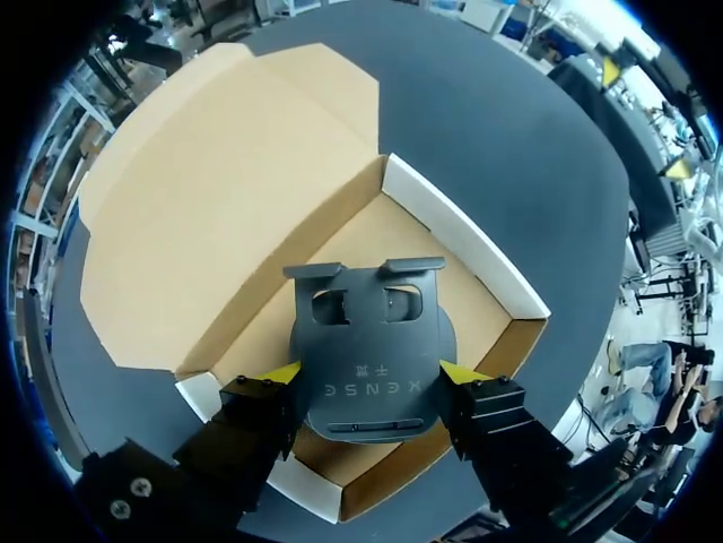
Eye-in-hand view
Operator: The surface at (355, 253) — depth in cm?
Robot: 16.3 centimetres
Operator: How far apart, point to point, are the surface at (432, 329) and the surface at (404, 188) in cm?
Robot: 9.6 centimetres
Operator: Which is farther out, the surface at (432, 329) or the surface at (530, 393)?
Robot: the surface at (530, 393)
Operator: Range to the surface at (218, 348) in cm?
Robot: 13.6 centimetres
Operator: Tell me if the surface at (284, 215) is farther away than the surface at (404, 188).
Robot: no
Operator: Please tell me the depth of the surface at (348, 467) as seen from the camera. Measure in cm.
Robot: 14.2 centimetres
